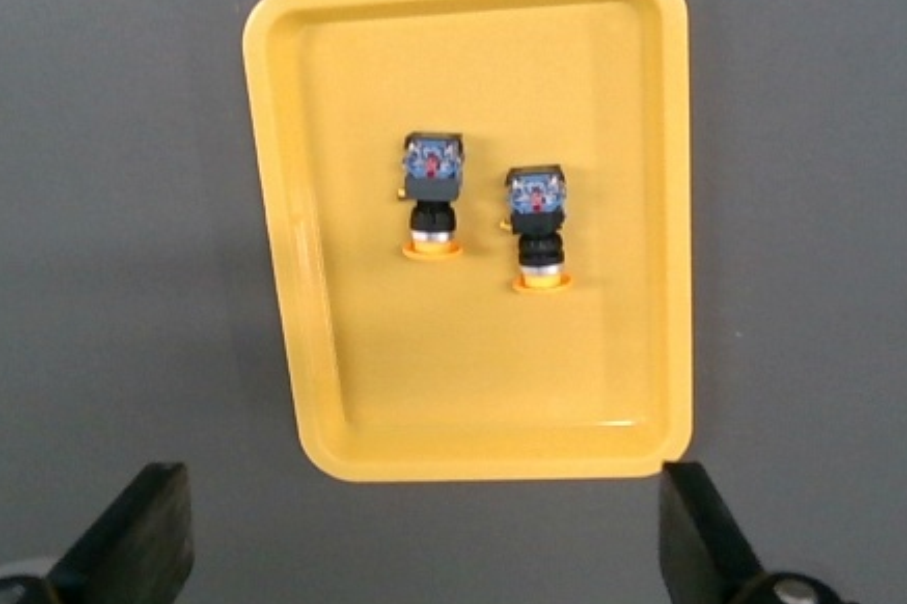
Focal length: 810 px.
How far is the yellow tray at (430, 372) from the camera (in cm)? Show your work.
Physical size ≈ 26.3 cm
Edge pixels: (268, 228), (688, 217)
Size in the image = sqrt((688 - 268)^2 + (228 - 217)^2) = 420 px
Depth = focal length * physical size / size in the image = 810 * 26.3 / 420 = 50.7 cm
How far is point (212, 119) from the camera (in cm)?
53.2
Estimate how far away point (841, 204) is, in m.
0.506
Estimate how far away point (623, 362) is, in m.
0.546
